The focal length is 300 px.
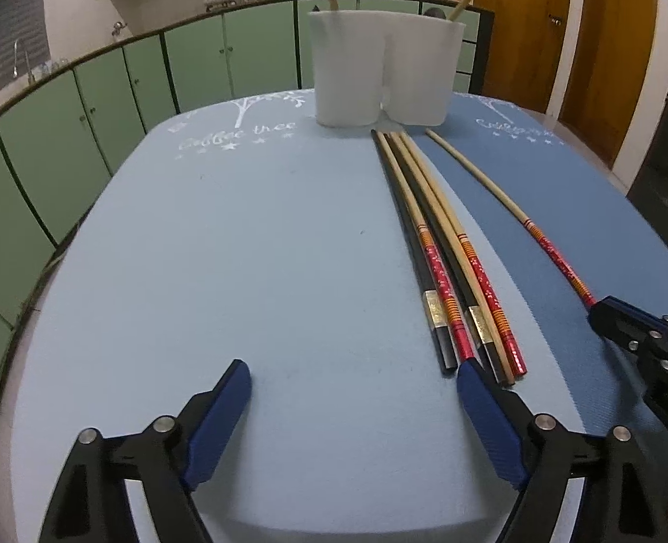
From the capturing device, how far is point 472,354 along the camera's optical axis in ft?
0.377

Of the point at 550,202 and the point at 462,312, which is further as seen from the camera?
the point at 550,202

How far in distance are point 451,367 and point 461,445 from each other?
0.033 metres

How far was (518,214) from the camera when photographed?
0.180m

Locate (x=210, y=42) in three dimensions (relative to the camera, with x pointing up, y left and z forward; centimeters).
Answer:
(147.9, 82.8, 140.2)

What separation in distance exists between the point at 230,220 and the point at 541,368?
7.82 inches

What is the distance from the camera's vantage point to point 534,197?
20.0 cm

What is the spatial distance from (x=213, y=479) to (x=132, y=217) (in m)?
0.205

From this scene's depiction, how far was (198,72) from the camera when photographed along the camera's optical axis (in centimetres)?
156.4

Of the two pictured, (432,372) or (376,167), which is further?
(376,167)

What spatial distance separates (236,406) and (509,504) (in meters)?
0.114

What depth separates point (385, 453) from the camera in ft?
0.316

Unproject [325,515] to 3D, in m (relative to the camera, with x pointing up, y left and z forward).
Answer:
(-0.087, 0.005, 0.081)

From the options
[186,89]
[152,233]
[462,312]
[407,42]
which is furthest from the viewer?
[186,89]

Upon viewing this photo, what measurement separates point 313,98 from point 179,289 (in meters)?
0.306

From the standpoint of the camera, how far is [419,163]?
221 millimetres

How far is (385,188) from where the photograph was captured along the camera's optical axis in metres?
0.203

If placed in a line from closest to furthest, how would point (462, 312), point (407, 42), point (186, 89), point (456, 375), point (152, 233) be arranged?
point (456, 375) → point (462, 312) → point (152, 233) → point (407, 42) → point (186, 89)

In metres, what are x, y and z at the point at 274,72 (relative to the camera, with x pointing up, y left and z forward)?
(1.281, 0.406, 1.605)

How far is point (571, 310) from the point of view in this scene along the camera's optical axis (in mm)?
130

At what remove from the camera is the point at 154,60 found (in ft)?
4.414

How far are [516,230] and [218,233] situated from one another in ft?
0.642
